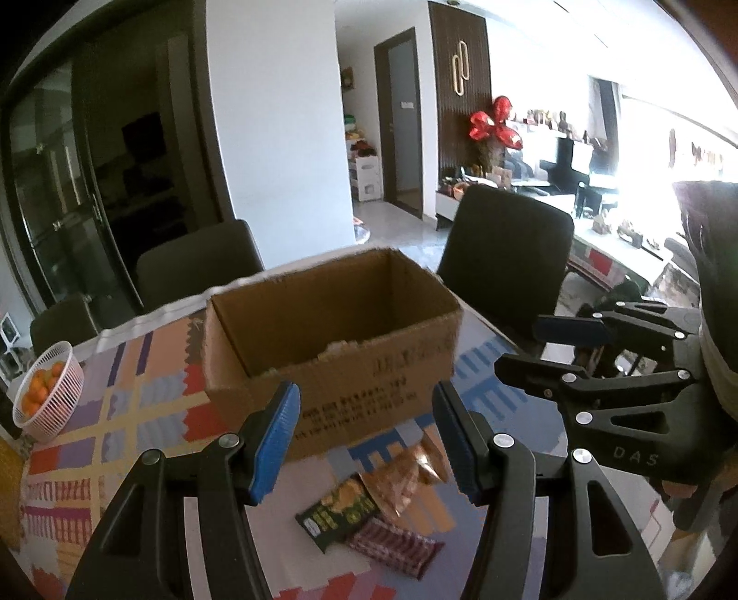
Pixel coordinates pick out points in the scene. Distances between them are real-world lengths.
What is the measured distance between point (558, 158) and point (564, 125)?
0.472 m

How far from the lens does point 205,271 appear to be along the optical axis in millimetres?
685

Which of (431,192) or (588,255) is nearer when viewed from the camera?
(588,255)

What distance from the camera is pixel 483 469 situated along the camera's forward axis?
67 mm

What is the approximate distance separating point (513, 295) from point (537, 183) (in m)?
3.062

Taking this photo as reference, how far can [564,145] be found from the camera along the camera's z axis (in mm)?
2397

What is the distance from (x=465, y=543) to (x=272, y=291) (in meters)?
0.348

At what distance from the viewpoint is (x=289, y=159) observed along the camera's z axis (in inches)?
46.01

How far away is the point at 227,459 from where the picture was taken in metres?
0.066

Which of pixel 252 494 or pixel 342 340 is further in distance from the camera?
pixel 342 340

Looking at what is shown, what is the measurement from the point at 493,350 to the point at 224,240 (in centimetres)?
70.0

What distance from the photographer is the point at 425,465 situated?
24.2 cm

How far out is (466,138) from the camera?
2.167 meters

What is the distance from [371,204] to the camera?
346.5cm

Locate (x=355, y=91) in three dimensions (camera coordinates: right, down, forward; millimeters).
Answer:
(-143, -3097, 3064)

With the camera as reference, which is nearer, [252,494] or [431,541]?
[252,494]

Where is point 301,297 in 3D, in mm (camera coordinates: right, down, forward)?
(-78, -19, 339)

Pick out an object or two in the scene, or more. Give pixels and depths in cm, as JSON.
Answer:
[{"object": "red-checked bar", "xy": [397, 547], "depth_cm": 19.9}, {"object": "patterned tablecloth", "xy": [138, 406], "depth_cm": 34.3}, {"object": "open cardboard box", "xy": [332, 332], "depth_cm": 38.8}, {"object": "green packet", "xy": [336, 512], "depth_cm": 22.9}, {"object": "orange-brown packet", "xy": [397, 475], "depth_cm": 24.2}]
